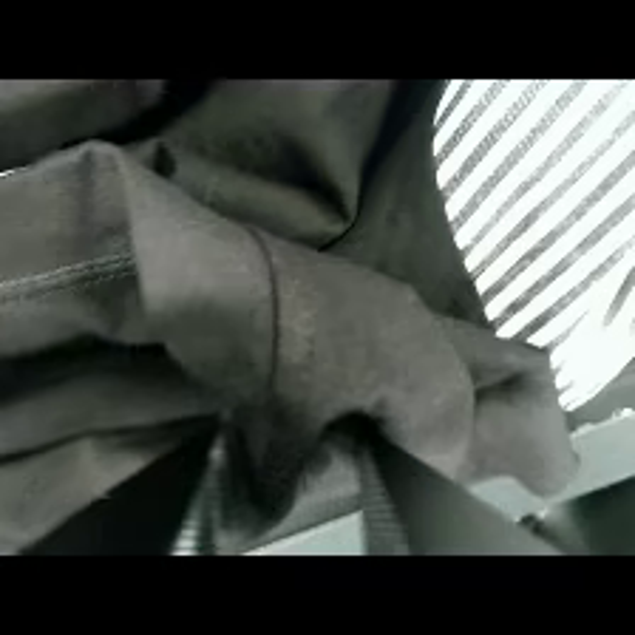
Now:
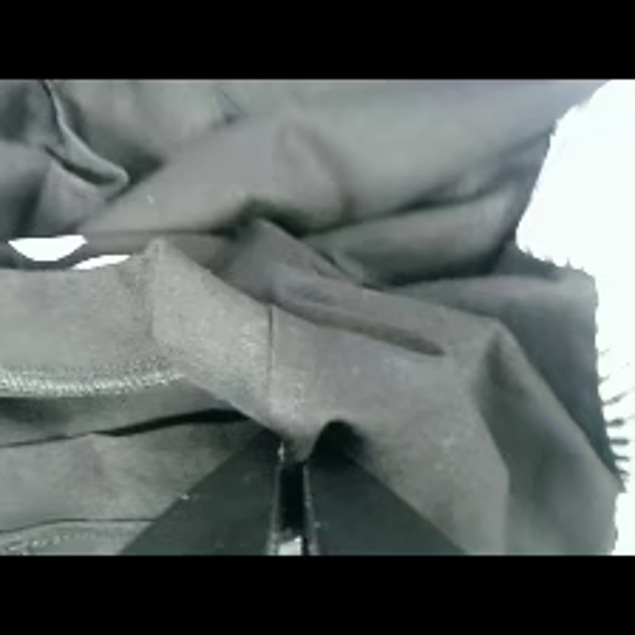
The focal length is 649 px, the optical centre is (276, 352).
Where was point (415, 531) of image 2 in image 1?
on the gripper
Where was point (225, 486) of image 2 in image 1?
on the gripper
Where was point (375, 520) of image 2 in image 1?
on the gripper
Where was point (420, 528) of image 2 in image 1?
on the gripper
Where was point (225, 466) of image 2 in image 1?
on the gripper
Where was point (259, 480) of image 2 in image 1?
on the gripper
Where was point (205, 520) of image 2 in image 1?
on the gripper
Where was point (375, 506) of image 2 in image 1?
on the gripper
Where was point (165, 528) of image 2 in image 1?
on the gripper
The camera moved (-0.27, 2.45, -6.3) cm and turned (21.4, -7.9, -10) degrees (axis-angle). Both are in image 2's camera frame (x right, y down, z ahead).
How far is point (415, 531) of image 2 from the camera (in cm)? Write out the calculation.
In image 1: it moves with the camera, so can't triangulate
Depth: about 10.2 cm
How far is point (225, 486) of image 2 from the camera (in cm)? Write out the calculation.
In image 1: it moves with the camera, so can't triangulate
Depth: about 12.8 cm
